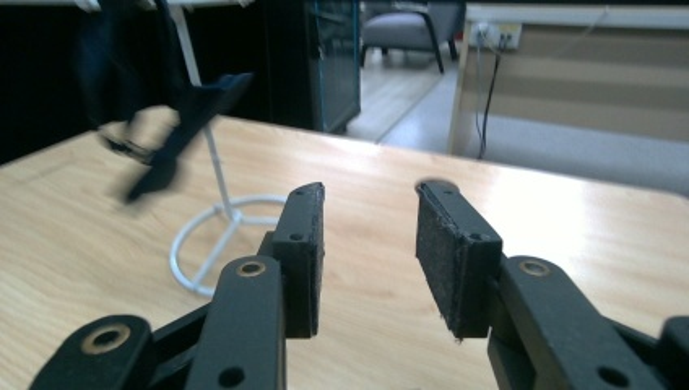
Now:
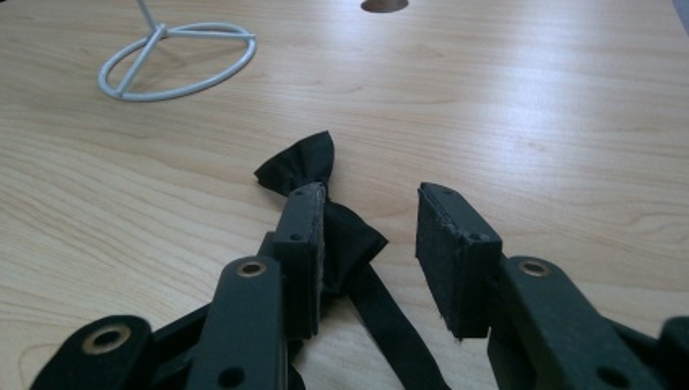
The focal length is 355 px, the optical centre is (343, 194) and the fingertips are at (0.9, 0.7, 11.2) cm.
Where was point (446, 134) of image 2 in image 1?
out of view
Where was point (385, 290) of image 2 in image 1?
out of view
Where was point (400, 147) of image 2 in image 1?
out of view
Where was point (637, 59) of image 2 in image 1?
out of view
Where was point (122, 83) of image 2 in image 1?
[199, 274]
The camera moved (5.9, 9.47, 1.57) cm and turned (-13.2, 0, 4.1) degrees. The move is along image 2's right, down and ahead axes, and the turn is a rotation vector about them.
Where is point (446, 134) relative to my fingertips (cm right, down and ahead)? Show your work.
Match in image 1: out of view, so can't triangulate
Estimated depth ≈ 21.4 cm
Right of the camera = (x - centre x) * depth / focal length = (446 - 343) * 21.4 / 355 = 6.2 cm
Down from the camera = (y - centre y) * depth / focal length = (134 - 194) * 21.4 / 355 = -3.6 cm
From the fingertips = (right, down, depth) - fingertips = (6.2, -3.6, 21.4) - (0.9, 0.7, 11.2) = (5.3, -4.3, 10.2) cm
Between the fingers? no
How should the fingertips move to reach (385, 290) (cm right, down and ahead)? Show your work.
Match in image 1: out of view, so can't triangulate
Estimated depth ≈ 14.4 cm
Right of the camera = (x - centre x) * depth / focal length = (385 - 343) * 14.4 / 355 = 1.7 cm
Down from the camera = (y - centre y) * depth / focal length = (290 - 194) * 14.4 / 355 = 3.9 cm
From the fingertips = (right, down, depth) - fingertips = (1.7, 3.9, 14.4) - (0.9, 0.7, 11.2) = (0.8, 3.2, 3.2) cm
Between the fingers? no
